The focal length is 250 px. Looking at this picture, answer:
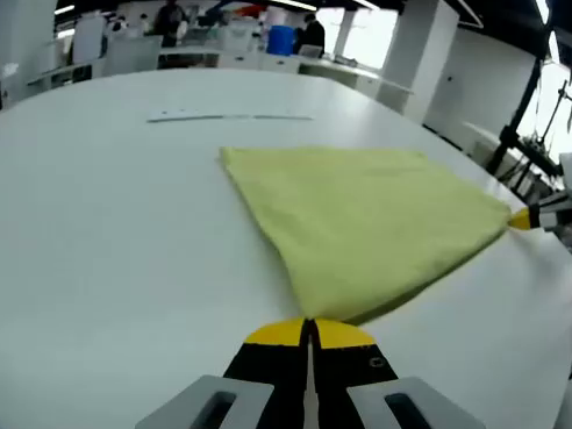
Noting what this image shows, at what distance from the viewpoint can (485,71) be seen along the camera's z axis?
288.2 cm

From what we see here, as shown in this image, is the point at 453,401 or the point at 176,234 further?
the point at 176,234

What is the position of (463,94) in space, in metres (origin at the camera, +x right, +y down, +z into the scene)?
(3.365, -2.354, 3.444)

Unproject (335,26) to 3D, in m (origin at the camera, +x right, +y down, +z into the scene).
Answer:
(1.208, -5.122, 5.175)

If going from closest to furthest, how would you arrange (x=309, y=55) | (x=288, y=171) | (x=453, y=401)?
(x=453, y=401)
(x=288, y=171)
(x=309, y=55)

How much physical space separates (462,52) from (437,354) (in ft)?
18.393

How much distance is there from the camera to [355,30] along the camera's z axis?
15.728ft

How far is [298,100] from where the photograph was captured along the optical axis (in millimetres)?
537

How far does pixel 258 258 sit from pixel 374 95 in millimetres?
3353

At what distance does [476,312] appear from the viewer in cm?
14.7

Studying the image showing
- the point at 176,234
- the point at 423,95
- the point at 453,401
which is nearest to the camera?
the point at 453,401

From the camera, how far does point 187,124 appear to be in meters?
0.323

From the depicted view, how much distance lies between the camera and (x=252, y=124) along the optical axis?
1.165ft

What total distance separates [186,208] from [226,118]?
232 millimetres

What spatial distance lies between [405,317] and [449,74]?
5469 mm

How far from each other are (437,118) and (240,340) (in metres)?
5.405

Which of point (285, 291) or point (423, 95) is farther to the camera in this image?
point (423, 95)

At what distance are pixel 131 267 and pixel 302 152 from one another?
229 millimetres

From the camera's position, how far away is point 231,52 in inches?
71.98

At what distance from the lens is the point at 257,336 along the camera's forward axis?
3.63 inches

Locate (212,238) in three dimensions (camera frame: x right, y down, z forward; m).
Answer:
(-0.052, 0.017, 0.169)

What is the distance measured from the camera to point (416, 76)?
326.9 cm

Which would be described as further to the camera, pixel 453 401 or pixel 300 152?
pixel 300 152
